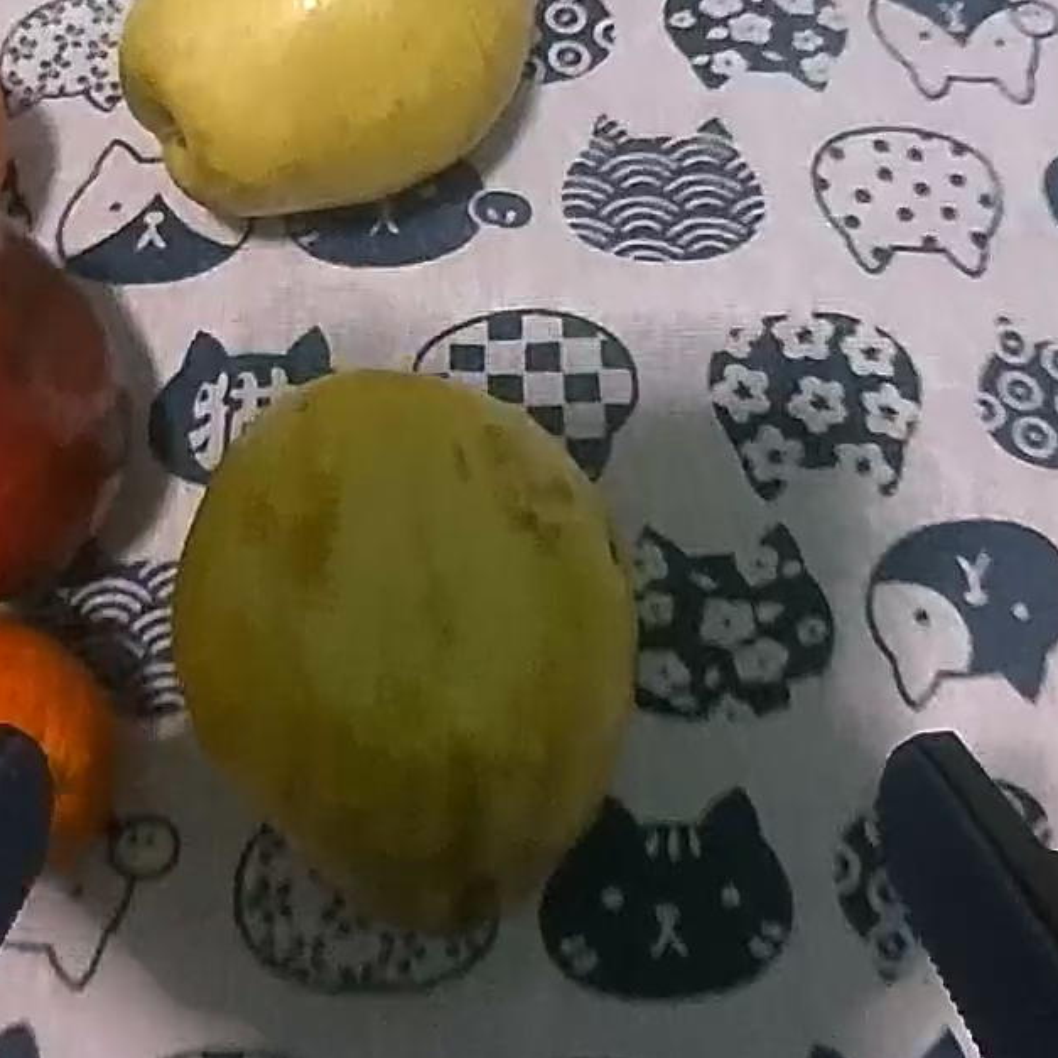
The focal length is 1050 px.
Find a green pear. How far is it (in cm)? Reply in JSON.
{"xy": [402, 645], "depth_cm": 11.9}
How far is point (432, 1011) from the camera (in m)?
0.150
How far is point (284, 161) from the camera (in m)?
0.170
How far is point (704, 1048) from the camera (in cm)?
14.6
